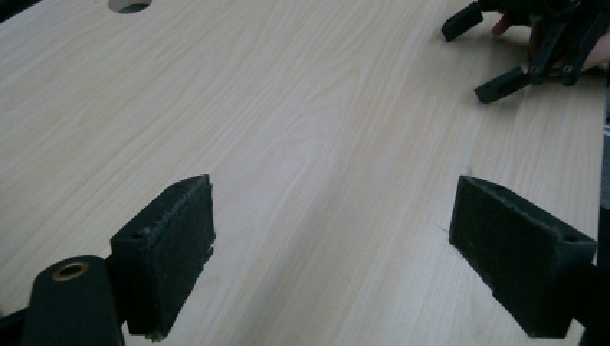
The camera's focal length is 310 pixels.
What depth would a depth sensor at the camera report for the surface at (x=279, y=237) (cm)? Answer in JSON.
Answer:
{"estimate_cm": 22.9}
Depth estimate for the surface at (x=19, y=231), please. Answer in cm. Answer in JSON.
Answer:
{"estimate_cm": 22.4}
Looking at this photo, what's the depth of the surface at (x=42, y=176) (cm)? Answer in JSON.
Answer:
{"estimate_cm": 24.7}
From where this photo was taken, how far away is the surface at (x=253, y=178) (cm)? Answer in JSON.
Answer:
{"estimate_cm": 25.2}
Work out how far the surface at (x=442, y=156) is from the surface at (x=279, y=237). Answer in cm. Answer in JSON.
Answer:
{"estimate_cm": 15.7}
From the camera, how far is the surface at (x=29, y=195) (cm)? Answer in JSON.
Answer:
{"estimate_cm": 23.8}
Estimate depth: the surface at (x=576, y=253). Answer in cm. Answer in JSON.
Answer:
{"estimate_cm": 6.2}
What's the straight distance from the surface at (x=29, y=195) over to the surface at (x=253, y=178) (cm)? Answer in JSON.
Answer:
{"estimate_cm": 17.2}
